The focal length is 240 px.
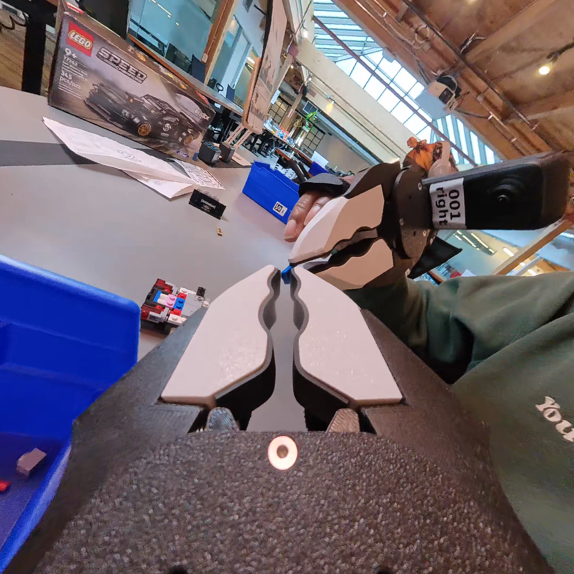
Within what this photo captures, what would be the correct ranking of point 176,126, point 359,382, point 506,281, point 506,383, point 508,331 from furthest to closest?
point 176,126 > point 506,281 > point 508,331 > point 506,383 > point 359,382

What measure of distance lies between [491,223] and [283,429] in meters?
0.235

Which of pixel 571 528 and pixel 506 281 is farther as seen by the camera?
pixel 506 281

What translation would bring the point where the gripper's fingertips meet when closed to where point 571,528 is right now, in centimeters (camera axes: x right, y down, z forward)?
(19.4, 17.3, 2.0)

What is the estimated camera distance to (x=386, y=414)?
2.37 inches

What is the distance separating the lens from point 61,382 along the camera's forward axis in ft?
0.376

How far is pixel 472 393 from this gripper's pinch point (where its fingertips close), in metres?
0.280

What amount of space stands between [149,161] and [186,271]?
30.6 cm

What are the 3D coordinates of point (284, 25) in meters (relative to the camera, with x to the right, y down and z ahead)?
(-0.012, -1.142, 1.052)

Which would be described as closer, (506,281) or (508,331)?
(508,331)

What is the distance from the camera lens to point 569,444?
7.57 inches

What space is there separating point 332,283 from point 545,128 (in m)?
5.962

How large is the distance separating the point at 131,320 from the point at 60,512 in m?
0.074

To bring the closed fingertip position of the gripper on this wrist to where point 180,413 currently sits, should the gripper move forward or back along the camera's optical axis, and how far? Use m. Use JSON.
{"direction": "back", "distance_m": 0.084}

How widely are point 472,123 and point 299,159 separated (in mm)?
3084

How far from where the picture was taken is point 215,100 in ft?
9.628

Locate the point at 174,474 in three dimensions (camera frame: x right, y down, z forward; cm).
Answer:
(-2.1, 3.5, 4.5)

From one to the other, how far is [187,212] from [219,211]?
0.069 m

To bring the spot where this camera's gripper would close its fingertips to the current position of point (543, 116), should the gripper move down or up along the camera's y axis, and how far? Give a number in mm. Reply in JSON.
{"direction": "up", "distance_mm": 2413}

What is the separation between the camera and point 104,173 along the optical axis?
36.0cm

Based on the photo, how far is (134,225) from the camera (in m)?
0.312

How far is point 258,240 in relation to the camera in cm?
51.7

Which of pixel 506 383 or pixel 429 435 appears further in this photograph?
pixel 506 383

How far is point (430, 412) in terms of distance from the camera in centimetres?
6.1

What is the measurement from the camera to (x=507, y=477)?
0.204 m

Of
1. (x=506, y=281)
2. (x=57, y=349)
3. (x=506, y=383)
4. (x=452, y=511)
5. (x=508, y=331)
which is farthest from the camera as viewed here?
(x=506, y=281)

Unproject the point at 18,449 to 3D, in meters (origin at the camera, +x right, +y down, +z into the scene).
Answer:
(-0.137, 0.083, 0.123)
